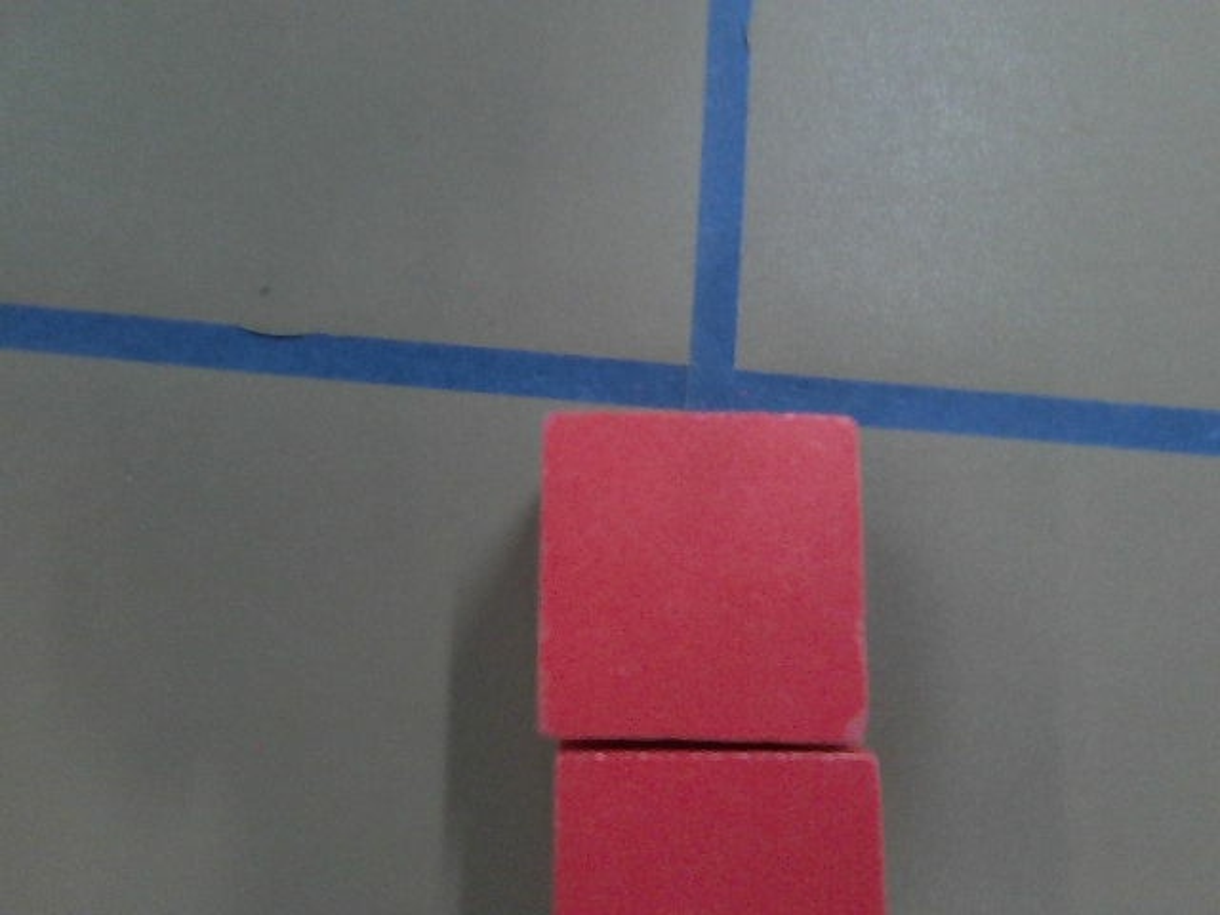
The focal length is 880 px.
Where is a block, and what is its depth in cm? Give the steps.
Pixel: (706, 567)
Edges: (701, 739), (707, 413)
Apparent size = √((707 - 701)² + (739 - 413)²) = 326 px
Real size ≈ 5.2 cm
Distance = focal length · real size / apparent size = 880 · 5.2 / 326 = 14.0 cm
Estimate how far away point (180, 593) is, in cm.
19.4
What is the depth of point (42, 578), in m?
0.20
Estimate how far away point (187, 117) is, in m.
0.21
